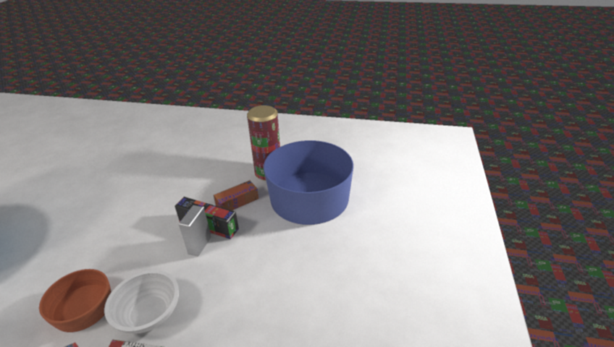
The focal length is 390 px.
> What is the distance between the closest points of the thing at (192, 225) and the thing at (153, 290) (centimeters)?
5.8
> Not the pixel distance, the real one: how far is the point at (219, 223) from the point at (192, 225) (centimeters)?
5.2
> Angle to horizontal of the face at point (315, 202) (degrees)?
86
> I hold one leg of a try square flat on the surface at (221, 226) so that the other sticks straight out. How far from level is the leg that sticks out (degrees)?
0
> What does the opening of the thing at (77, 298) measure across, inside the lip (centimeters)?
7.7
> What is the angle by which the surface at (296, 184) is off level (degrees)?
0
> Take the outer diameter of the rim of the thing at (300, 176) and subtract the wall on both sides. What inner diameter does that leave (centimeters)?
14.5
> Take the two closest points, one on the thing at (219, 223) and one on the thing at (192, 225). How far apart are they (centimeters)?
0.7
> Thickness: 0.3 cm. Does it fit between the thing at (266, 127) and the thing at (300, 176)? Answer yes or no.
yes
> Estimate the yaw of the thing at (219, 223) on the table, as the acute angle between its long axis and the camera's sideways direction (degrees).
23
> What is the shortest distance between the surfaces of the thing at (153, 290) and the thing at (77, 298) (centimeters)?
0.7
